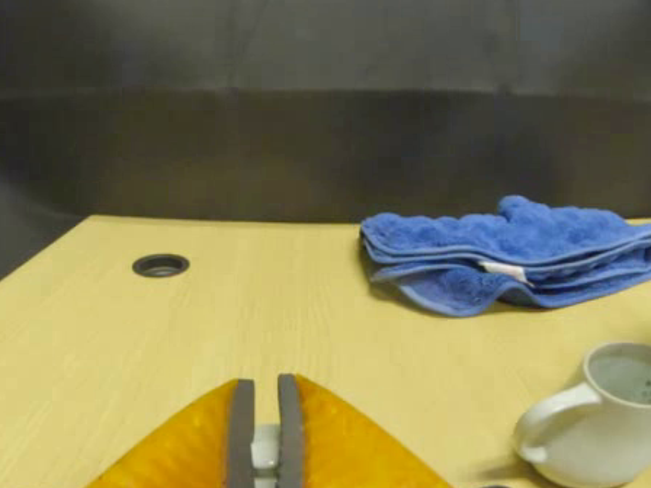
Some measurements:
Which of the two, the white teapot near <612, 417> or the wooden table near <31, 372>, is further from the camera?
Answer: The wooden table.
The folded blue towel near <515, 254> — depth? No need to be exact.
Answer: 0.44 m.
Would the surface at <628, 273> be farther from the viewpoint than the surface at <326, 79>? Write 1 for yes and 0 for no.
Answer: 0
Estimate the distance that separates the white teapot near <612, 417> and the wooden table near <31, 372>. No need to be exact.
Answer: 0.34 m.
